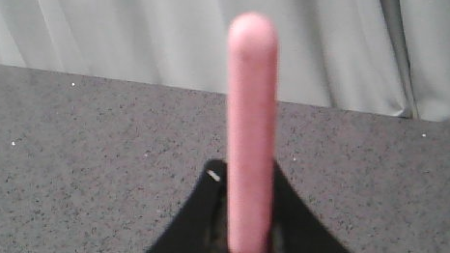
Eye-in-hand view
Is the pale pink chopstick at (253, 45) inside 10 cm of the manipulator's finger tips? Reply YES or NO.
YES
